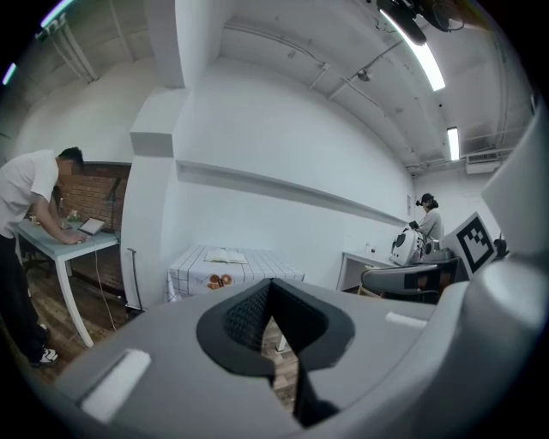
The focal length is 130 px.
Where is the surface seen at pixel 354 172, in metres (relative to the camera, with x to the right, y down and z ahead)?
(1.182, -0.655, 1.638)

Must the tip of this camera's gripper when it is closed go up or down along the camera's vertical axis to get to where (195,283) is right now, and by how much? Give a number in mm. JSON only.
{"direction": "down", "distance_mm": 287}

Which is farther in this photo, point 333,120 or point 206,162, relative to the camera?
point 333,120

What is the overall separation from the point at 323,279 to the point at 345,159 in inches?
66.87

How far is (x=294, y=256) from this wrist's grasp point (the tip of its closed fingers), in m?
1.42

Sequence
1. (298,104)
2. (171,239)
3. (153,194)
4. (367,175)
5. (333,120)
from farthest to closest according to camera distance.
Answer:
(367,175) → (333,120) → (298,104) → (171,239) → (153,194)

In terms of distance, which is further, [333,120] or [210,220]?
[333,120]

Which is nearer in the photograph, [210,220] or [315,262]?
[210,220]

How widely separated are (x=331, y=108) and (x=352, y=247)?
2.20 m

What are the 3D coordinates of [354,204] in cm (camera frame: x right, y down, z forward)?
(121.6, -19.9, 173.8)

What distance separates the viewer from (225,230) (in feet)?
3.89

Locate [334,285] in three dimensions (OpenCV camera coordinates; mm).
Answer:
(920, 1031, 1713)

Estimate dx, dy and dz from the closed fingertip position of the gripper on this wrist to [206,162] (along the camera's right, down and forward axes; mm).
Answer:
(-569, -520, 860)

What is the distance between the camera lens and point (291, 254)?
1436mm

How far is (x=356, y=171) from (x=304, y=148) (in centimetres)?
95.0

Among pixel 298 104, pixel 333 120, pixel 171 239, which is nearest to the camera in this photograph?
pixel 171 239

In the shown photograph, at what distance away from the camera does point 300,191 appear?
1465 millimetres

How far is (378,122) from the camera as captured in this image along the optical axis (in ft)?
5.60

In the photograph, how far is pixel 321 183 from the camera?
1.40 m

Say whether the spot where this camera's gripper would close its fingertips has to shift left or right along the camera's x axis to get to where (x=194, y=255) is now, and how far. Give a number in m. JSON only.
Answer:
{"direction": "left", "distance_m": 0.549}

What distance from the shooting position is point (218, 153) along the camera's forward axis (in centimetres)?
100.3

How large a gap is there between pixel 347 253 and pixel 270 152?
1.69 meters

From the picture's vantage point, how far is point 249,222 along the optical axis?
49.81 inches

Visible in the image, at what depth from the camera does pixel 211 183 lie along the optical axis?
1.13 metres

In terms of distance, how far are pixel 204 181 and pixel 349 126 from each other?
89.39 inches

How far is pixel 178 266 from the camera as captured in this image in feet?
1.91

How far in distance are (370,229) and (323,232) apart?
115.8cm
